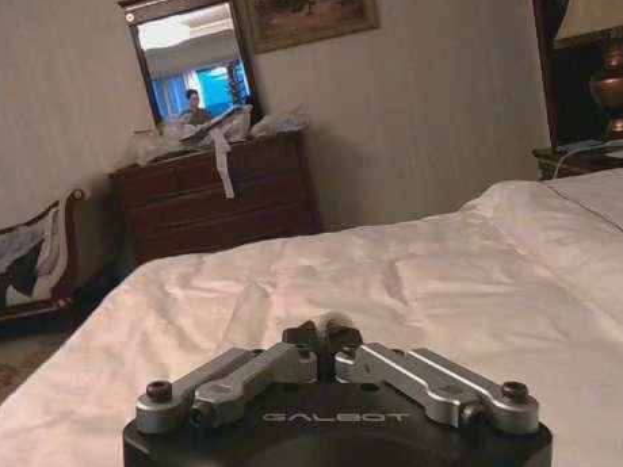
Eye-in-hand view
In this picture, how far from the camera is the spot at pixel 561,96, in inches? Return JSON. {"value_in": 130.7}
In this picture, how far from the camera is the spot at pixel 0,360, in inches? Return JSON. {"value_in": 118.1}
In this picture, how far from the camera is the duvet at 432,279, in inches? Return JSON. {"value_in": 44.5}
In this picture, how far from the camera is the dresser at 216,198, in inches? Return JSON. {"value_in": 123.2}
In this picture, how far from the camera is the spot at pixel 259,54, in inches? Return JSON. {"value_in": 134.7}
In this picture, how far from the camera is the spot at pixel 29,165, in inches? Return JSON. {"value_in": 141.6}
